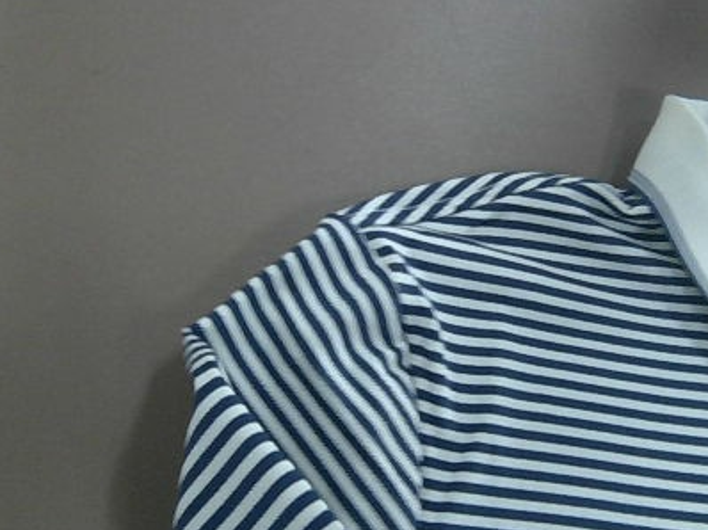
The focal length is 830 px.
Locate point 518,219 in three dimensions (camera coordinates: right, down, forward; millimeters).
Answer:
(58, -16, 288)

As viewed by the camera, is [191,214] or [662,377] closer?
[191,214]

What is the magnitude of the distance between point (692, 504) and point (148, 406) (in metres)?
0.179

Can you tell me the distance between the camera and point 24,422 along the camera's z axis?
0.227 metres

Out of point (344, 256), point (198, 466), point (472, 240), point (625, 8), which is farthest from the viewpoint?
point (625, 8)

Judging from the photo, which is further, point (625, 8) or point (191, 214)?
point (625, 8)

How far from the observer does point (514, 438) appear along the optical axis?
0.859ft

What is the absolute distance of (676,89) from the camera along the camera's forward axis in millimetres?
333

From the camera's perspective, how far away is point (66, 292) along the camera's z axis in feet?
0.793

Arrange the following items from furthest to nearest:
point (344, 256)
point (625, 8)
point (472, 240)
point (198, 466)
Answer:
point (625, 8), point (472, 240), point (344, 256), point (198, 466)

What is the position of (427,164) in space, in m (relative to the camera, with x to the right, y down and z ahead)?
(0.026, -0.035, 0.290)

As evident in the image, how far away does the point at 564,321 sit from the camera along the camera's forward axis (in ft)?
0.926

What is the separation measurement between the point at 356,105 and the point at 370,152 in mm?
18

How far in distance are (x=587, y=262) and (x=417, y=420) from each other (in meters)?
0.092

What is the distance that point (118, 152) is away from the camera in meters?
0.260

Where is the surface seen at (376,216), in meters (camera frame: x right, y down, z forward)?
(0.007, -0.016, 0.269)

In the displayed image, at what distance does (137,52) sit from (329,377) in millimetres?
124

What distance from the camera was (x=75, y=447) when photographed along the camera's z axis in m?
0.228

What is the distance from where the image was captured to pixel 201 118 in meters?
0.271

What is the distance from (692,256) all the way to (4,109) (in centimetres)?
23.5

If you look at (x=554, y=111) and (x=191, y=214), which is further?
(x=554, y=111)

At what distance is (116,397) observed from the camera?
0.774 ft

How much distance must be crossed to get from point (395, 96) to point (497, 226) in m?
0.058
